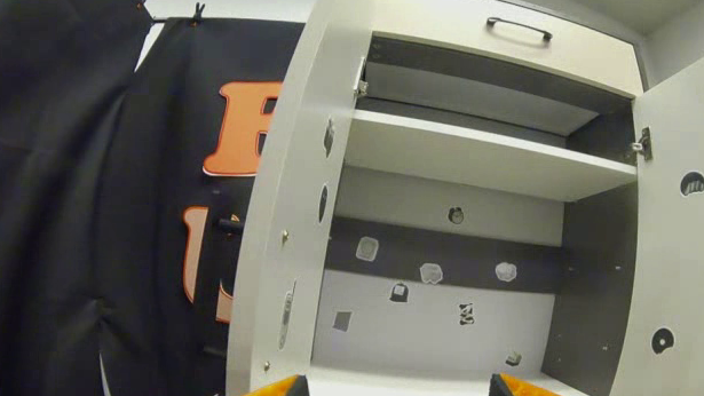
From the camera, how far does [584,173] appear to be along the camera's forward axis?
0.500 metres

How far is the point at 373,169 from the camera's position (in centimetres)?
74.3

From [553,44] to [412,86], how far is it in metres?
0.279

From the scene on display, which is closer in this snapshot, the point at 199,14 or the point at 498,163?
the point at 498,163

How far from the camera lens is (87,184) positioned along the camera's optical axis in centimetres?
74.5

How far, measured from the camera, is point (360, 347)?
713 mm

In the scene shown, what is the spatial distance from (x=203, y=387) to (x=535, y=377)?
846mm

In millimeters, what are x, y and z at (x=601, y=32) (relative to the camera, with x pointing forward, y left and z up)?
(509, -460, 366)

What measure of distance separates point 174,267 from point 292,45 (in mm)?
771

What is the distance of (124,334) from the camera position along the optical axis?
0.777 meters

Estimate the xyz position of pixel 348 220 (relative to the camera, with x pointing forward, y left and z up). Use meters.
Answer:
(0.742, 0.008, -0.051)

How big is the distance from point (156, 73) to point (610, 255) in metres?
1.233

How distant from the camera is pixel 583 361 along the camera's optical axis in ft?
1.635

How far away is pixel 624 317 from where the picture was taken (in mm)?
423

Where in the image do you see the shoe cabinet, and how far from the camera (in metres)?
[463, 161], 0.572 metres

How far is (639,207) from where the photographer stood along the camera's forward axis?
0.439 meters

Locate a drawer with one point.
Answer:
[503,30]

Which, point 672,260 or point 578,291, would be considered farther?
point 578,291

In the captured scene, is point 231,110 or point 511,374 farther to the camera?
point 231,110
